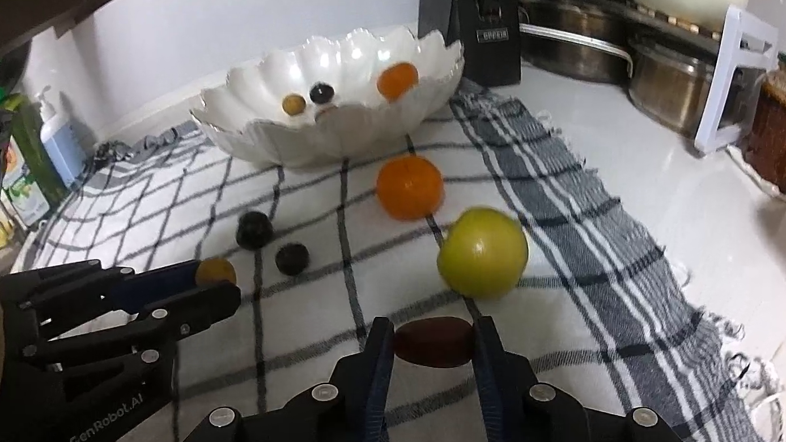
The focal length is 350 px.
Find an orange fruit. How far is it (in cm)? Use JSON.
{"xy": [410, 183], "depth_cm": 22.2}
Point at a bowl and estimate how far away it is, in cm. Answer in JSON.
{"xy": [236, 112], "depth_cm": 33.7}
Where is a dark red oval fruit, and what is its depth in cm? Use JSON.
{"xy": [441, 342], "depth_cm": 11.6}
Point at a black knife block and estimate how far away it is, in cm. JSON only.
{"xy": [454, 7], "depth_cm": 33.2}
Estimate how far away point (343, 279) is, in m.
0.204
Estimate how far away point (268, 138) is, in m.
0.228
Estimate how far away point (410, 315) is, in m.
0.185
